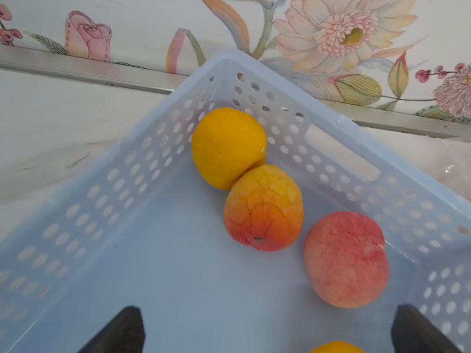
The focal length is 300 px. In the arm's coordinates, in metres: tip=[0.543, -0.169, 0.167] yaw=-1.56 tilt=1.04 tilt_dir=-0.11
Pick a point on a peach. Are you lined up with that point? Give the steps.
Peach: at (343, 248)
Spot straight below the gripper: (229, 340)
Gap right in the picture ≈ 0.073 m
Gap up in the picture ≈ 0.052 m
Picture right, in the arm's axes = (cos(yaw), sin(yaw)) = (cos(-1.56), sin(-1.56)) = (0.011, -1.000)
Picture up, in the arm's axes = (-sin(yaw), cos(yaw)) = (1.000, 0.011)
Move = gap right * picture right + gap up * picture up = 0.073 * (0.011, -1.000) + 0.052 * (1.000, 0.011) = (0.053, -0.072) m
Goal = tip + move = (0.543, -0.169) + (0.053, -0.072) = (0.596, -0.241) m
Length of the move = sqrt(0.053^2 + (-0.072)^2) = 0.089 m
Lined up (within 0.02 m)? 0.089 >= 0.02, so no
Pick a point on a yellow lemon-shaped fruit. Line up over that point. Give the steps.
Yellow lemon-shaped fruit: at (230, 142)
Spot straight below the gripper: (229, 340)
Gap right in the picture ≈ -0.013 m
Gap up in the picture ≈ 0.121 m
Picture right, in the arm's axes = (cos(yaw), sin(yaw)) = (cos(-1.56), sin(-1.56)) = (0.011, -1.000)
Picture up, in the arm's axes = (-sin(yaw), cos(yaw)) = (1.000, 0.011)
Move = gap right * picture right + gap up * picture up = -0.013 * (0.011, -1.000) + 0.121 * (1.000, 0.011) = (0.121, 0.014) m
Goal = tip + move = (0.543, -0.169) + (0.121, 0.014) = (0.664, -0.155) m
Length of the move = sqrt(0.121^2 + 0.014^2) = 0.122 m
Lined up already (within 0.02 m)? 0.122 >= 0.02, so no
